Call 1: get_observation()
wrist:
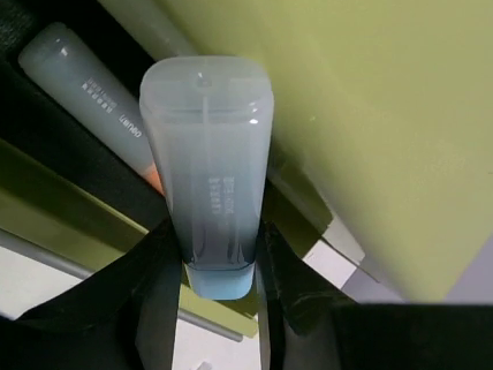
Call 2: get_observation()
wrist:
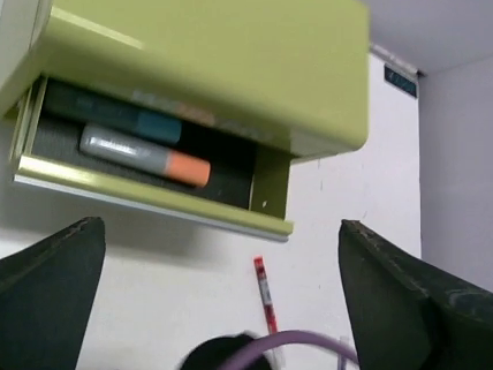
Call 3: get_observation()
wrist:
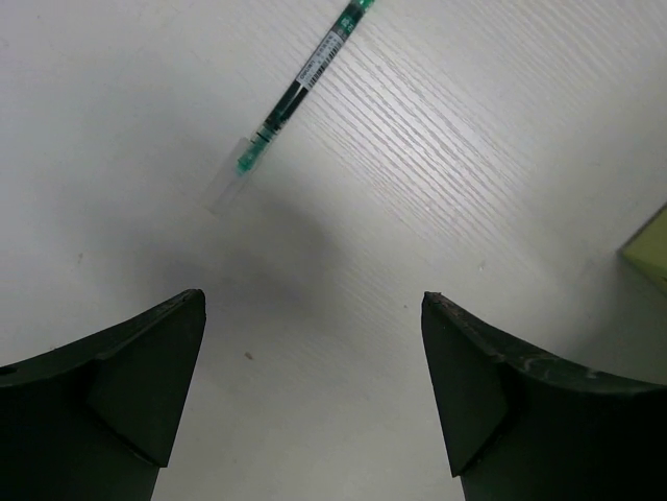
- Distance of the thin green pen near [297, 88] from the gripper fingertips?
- about 4.7 inches
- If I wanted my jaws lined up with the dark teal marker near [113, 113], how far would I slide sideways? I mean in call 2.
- left 3.8 inches
